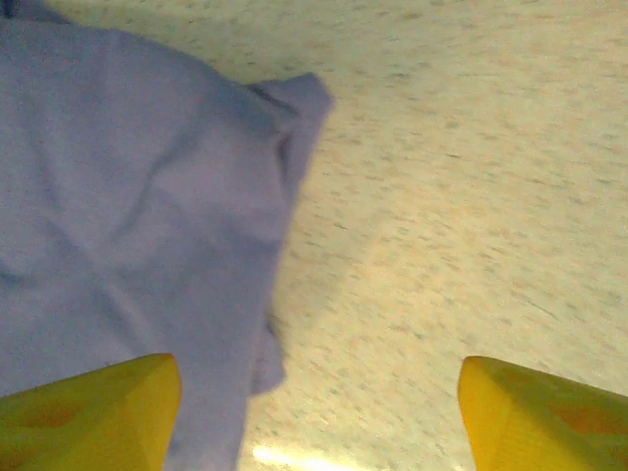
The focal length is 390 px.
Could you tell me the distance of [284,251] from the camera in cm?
20.8

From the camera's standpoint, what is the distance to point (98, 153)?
17.3cm

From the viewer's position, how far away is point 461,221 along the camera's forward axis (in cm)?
21.4

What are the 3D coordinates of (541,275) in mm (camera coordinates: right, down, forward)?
(130, 23, 219)

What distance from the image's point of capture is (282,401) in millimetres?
214

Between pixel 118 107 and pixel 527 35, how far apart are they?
0.214 metres

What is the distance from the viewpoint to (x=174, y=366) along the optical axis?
0.092 meters

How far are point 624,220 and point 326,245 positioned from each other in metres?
0.172

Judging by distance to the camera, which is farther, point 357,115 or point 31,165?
point 357,115

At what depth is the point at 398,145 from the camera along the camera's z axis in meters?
0.209

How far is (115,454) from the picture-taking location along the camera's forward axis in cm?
6.7

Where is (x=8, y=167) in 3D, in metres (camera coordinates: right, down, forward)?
(-0.135, -0.030, 0.169)

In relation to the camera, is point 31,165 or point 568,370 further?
point 568,370

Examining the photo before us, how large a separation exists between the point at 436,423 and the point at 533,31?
0.225 m

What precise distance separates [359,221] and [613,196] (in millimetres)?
147

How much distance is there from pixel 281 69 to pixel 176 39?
5.6 cm

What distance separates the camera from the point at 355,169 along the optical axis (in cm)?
20.8

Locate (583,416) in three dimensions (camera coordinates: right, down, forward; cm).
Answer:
(4.9, 3.3, 7.0)

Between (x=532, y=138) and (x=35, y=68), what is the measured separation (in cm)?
24.7

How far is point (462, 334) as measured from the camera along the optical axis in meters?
0.218

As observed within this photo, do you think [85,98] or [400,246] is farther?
[400,246]
